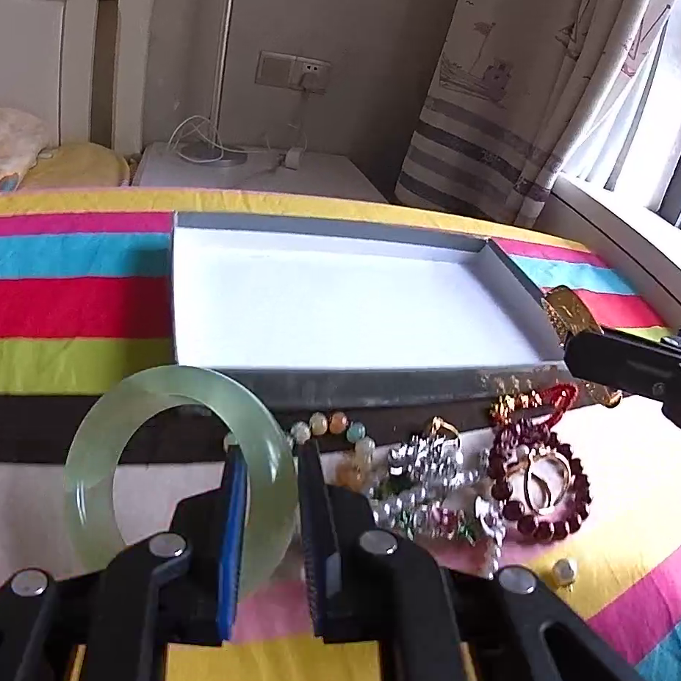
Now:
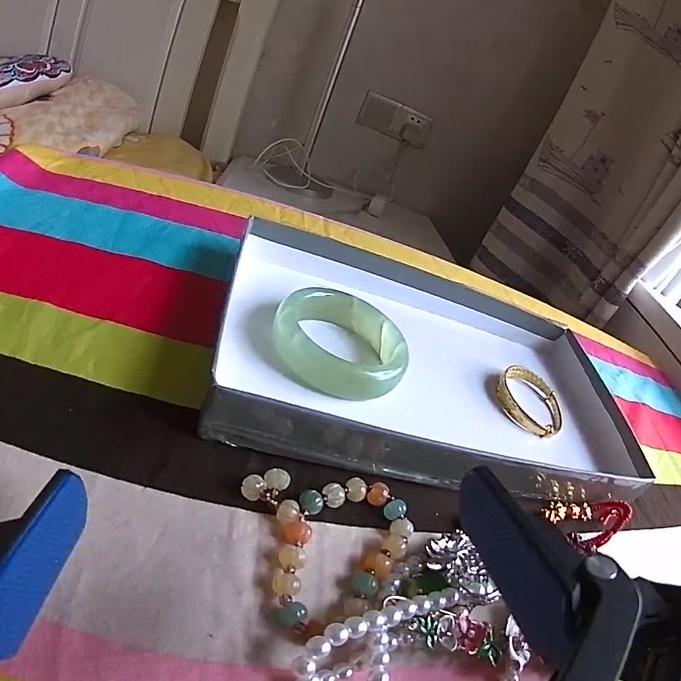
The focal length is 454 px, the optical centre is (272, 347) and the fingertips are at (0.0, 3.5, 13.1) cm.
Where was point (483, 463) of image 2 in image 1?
[427, 378]
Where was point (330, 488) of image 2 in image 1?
[296, 428]
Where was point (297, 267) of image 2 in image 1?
[228, 244]
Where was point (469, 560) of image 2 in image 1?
[428, 460]
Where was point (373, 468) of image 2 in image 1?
[329, 403]
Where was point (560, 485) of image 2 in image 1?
[504, 381]
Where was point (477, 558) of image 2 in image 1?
[436, 457]
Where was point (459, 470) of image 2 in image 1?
[406, 388]
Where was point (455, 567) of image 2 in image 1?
[415, 468]
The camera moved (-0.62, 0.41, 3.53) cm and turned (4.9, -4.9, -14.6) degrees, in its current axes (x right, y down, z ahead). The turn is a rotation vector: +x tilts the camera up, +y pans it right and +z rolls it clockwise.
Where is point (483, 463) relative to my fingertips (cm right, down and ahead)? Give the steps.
Match in image 1: (427, 378)
Lens distortion: too large to triangulate
Depth ≈ 18.7 cm
Right of the camera ≈ 9.7 cm
Down from the camera ≈ 5.3 cm
From the fingertips = (right, down, depth) − fingertips = (9.7, 5.3, 18.7) − (0.0, 3.5, 13.1) = (9.7, 1.8, 5.6) cm
Between the fingers? no
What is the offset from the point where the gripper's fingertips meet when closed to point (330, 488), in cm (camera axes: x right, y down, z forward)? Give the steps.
Match in image 1: (296, 428)
Lens distortion: too large to triangulate
Depth ≈ 17.8 cm
Right of the camera ≈ 2.3 cm
Down from the camera ≈ 5.8 cm
From the fingertips = (right, down, depth) − fingertips = (2.3, 5.8, 17.8) − (0.0, 3.5, 13.1) = (2.3, 2.3, 4.7) cm
Between the fingers? no
